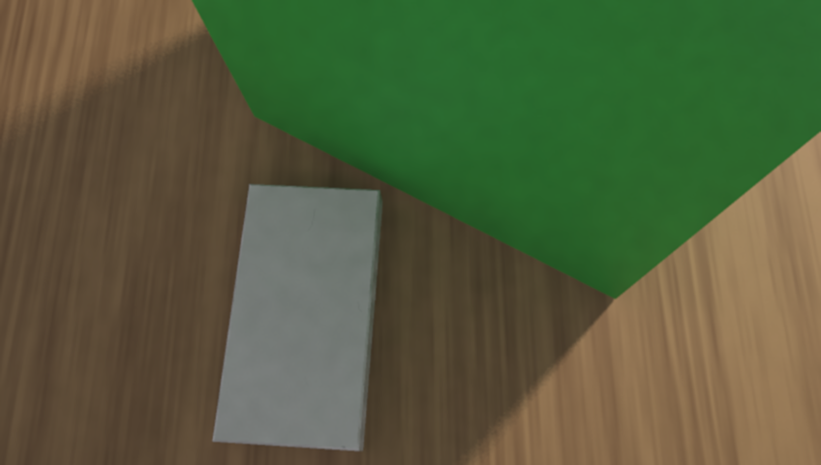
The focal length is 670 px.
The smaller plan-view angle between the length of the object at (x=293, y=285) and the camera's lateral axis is 86°.
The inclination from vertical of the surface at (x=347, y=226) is 90°.
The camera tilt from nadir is 18°.
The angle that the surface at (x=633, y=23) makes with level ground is 90°.
